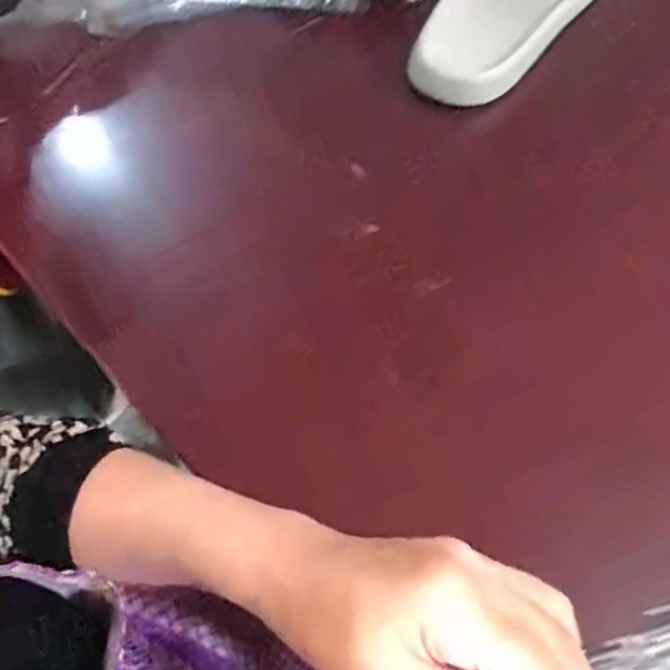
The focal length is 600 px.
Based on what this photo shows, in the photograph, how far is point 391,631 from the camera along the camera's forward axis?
0.219m

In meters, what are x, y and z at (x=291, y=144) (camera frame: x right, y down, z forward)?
(-0.049, -0.204, 0.640)

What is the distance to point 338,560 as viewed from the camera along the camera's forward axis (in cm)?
24.6

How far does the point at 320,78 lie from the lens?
0.566 m

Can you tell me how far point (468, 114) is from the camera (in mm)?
520

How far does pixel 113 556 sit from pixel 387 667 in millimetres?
130

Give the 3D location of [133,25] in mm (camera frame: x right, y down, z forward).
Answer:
(-192, -293, 549)

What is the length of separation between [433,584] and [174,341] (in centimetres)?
65.7

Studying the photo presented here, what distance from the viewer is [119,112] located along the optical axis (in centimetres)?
55.5

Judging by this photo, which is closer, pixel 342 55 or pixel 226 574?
pixel 226 574

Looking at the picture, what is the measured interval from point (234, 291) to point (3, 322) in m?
0.369

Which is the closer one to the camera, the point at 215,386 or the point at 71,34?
the point at 71,34

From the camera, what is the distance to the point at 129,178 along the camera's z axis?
0.635 metres

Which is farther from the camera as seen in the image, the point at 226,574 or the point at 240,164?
the point at 240,164

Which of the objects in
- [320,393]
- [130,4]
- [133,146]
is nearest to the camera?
[130,4]

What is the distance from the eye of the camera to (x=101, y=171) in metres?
0.611

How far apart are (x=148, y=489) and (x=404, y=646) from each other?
0.473 ft

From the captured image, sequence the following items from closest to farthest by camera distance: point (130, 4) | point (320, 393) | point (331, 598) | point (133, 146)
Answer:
1. point (331, 598)
2. point (130, 4)
3. point (133, 146)
4. point (320, 393)

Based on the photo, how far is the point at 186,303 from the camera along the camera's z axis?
786 millimetres

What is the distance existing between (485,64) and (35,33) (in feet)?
1.377

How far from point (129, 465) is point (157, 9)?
44.3 centimetres

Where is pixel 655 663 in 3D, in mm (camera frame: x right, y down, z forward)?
(141, 146, 288)

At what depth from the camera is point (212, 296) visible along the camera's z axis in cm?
78.5
